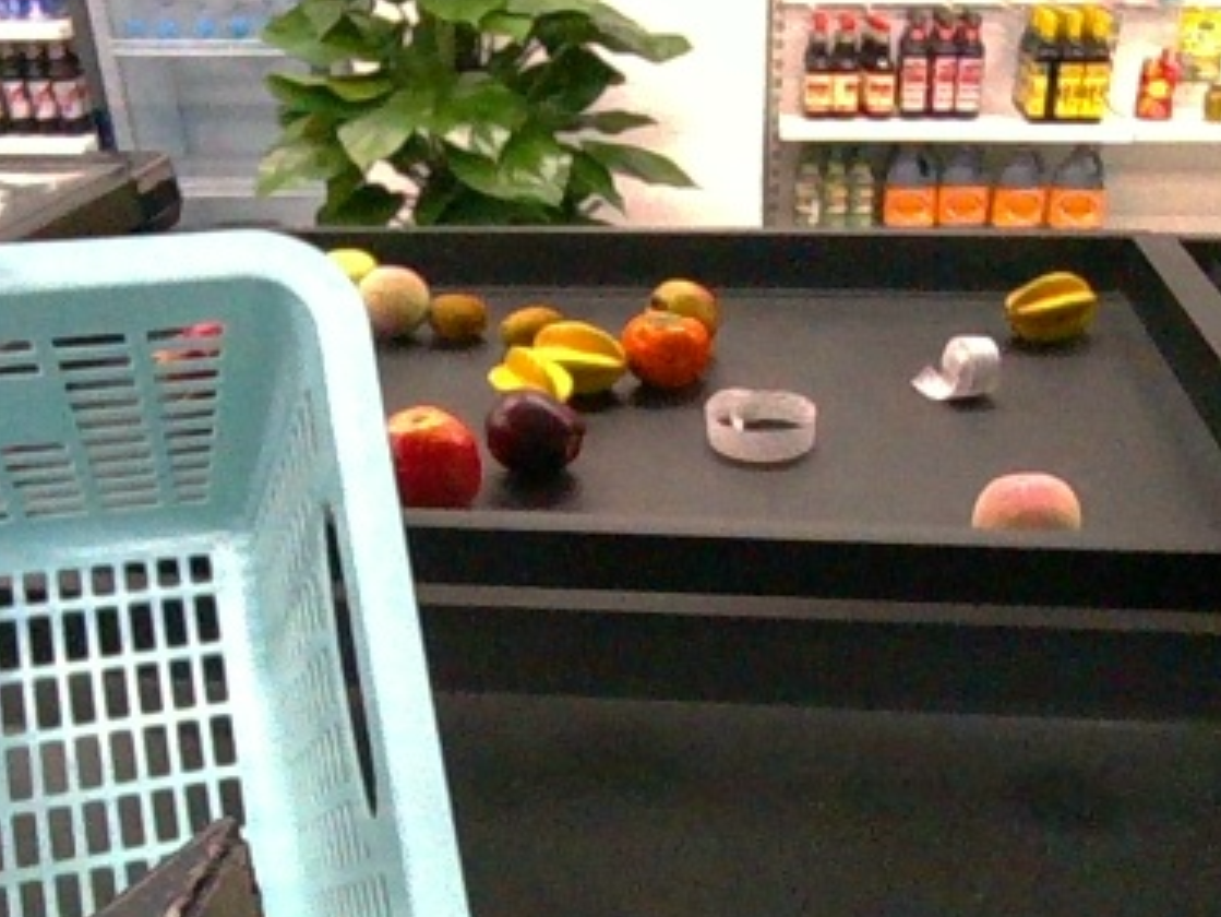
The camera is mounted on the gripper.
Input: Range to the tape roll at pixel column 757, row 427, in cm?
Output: I'd estimate 115.9 centimetres.
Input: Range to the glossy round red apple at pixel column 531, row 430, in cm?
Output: I'd estimate 108.7 centimetres.
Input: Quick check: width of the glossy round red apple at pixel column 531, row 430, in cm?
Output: Close to 7.7 centimetres.
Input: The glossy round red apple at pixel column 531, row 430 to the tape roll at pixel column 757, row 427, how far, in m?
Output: About 0.207 metres, straight-line.
